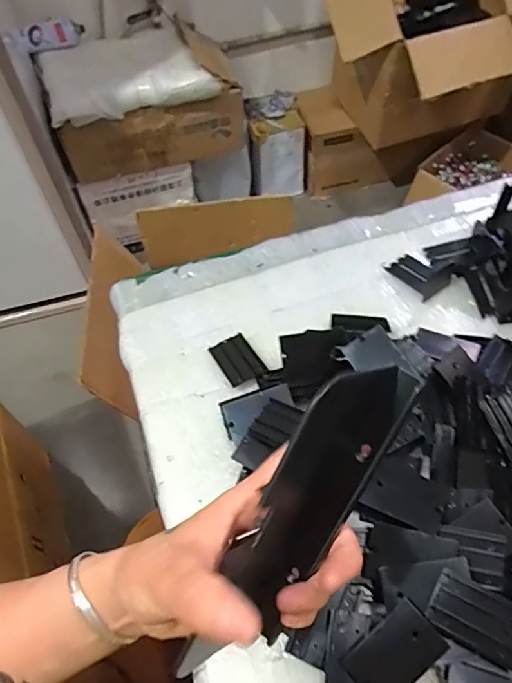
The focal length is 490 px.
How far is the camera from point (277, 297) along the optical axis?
19.49 inches

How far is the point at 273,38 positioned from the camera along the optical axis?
159.6cm

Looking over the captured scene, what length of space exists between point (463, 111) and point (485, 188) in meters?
1.116

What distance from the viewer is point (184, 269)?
0.533 metres

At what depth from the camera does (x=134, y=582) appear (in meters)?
0.225

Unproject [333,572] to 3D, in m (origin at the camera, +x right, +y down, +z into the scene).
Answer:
(0.037, 0.108, 0.222)

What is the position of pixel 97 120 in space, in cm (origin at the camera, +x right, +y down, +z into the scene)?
(-40.8, -56.7, 132.7)

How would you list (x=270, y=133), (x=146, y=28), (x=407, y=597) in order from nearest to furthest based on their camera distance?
(x=407, y=597)
(x=146, y=28)
(x=270, y=133)

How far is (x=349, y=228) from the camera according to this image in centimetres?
55.9

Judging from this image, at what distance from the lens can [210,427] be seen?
41.2 cm

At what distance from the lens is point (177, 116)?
4.519 feet

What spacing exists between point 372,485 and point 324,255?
27.5 cm

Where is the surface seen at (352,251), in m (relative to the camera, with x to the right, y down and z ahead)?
(0.103, -0.094, 0.526)

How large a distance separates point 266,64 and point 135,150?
1.798ft

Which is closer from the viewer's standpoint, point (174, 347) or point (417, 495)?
point (417, 495)

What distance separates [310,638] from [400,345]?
22.6 centimetres

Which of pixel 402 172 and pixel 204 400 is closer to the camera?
pixel 204 400

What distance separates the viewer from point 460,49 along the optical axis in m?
1.317

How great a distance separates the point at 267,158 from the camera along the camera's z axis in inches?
66.51

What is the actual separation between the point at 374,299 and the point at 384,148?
50.37 inches

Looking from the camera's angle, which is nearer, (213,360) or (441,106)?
(213,360)

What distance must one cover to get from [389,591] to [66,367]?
1280 millimetres

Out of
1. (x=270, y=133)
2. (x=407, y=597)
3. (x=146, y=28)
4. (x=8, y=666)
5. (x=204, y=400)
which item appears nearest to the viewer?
(x=8, y=666)
